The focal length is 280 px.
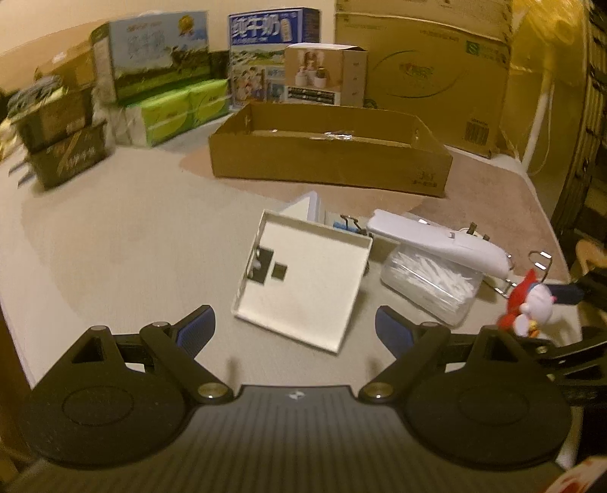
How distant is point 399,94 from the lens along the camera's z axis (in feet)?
1.80

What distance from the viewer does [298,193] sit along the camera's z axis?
0.37 m

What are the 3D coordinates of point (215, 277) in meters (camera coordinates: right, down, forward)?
(-0.075, 0.034, 0.254)

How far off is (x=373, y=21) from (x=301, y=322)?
62.4cm

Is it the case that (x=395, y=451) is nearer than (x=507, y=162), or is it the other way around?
(x=395, y=451)

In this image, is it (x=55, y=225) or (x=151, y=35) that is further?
(x=151, y=35)

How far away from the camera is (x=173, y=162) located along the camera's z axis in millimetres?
449

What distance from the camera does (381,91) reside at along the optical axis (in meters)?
0.56

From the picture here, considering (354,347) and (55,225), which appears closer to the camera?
(354,347)

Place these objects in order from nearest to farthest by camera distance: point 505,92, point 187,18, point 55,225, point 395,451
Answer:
point 395,451 → point 55,225 → point 505,92 → point 187,18

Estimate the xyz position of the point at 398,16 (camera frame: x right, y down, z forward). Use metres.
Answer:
(0.219, -0.478, 0.432)

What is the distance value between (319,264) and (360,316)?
58mm

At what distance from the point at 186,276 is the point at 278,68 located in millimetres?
573

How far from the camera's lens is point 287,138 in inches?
13.63

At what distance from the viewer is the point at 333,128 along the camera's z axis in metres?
0.54

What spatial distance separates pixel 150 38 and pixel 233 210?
47.7cm

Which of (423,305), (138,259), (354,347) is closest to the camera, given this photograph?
(354,347)

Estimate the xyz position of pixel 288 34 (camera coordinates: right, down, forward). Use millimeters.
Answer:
(-19, -477, 528)

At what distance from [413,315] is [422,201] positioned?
0.20 metres

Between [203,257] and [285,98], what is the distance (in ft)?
1.43

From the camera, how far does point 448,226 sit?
1.067 ft

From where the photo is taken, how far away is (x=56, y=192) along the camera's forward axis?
15.51 inches

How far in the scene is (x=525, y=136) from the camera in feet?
2.52
